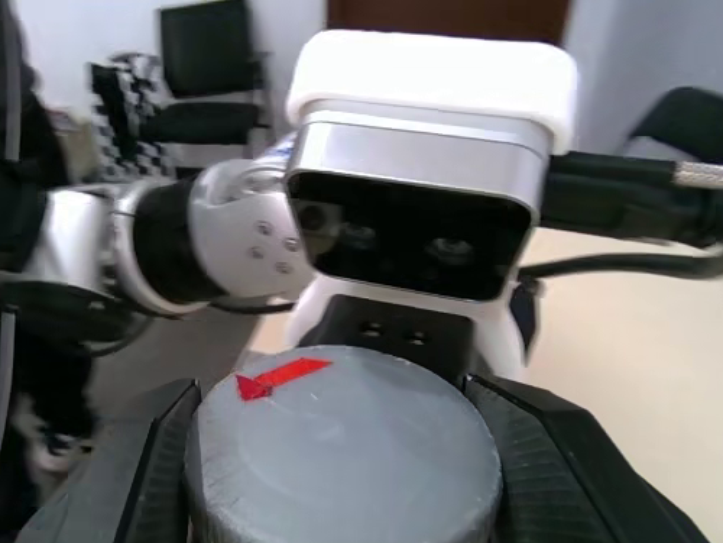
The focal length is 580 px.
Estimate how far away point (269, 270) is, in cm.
24.1
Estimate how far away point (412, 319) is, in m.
0.13
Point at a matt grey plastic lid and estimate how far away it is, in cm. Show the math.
Pixel: (340, 461)
Endpoints: (188, 458), (498, 498)
Apparent size = sqrt((498 - 188)**2 + (498 - 458)**2) = 313 px
Real size ~ 4.4 cm
Depth = focal length * real size / apparent size = 580 * 4.4 / 313 = 8.2 cm
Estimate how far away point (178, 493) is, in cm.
8.2
